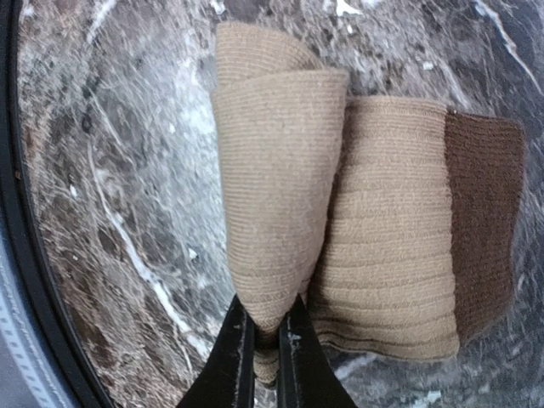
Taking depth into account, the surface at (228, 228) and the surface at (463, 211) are 7 cm apart.
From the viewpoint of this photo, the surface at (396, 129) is 7 cm away.
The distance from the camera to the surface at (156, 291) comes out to 11 cm.
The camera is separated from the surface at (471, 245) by 7 cm.
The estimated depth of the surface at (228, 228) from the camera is 7 cm.
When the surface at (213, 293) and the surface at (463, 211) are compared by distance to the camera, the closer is the surface at (463, 211).
